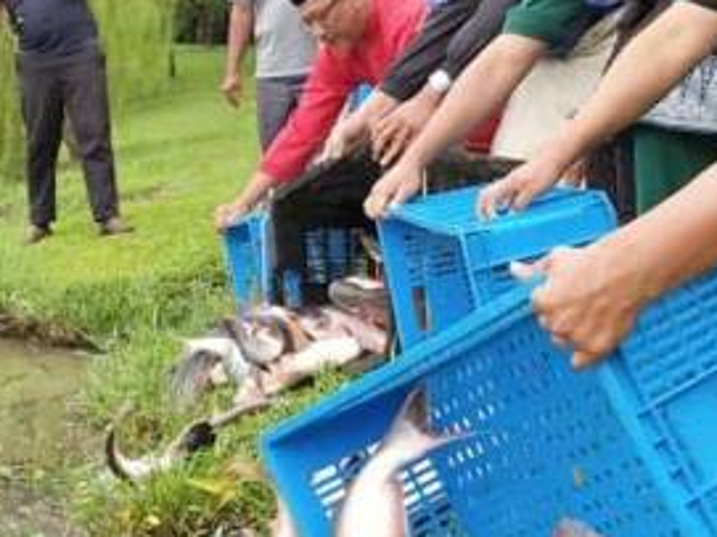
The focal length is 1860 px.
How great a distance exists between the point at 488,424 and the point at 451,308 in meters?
0.88

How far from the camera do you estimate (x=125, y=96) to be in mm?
18223

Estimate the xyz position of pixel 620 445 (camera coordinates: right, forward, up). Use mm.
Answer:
(372, 2666, -251)

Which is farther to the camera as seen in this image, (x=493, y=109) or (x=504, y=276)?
(x=493, y=109)

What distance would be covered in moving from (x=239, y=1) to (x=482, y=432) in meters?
6.56

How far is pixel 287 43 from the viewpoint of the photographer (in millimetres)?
8719

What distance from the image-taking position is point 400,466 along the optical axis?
280 centimetres

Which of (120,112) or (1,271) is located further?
(120,112)

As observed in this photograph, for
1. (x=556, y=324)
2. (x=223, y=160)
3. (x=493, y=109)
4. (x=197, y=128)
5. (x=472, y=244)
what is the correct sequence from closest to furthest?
(x=556, y=324)
(x=472, y=244)
(x=493, y=109)
(x=223, y=160)
(x=197, y=128)

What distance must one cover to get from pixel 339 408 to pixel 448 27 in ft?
7.86

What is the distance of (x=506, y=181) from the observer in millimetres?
3409

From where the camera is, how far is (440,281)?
3.75 m

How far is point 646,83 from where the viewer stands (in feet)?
11.6

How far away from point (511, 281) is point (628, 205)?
4.65 feet

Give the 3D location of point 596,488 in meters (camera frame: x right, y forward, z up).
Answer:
(0.35, 2.72, -0.32)

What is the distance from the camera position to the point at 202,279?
338 inches

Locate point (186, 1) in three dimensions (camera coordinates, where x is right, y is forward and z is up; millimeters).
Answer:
(-2778, 29873, 4313)

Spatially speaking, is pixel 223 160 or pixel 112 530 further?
pixel 223 160

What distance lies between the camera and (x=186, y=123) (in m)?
18.6

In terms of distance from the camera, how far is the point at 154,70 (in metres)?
18.3

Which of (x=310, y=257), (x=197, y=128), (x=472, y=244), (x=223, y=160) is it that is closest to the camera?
(x=472, y=244)

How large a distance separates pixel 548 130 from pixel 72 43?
6.24 meters

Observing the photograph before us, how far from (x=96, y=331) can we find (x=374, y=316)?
3.37 meters
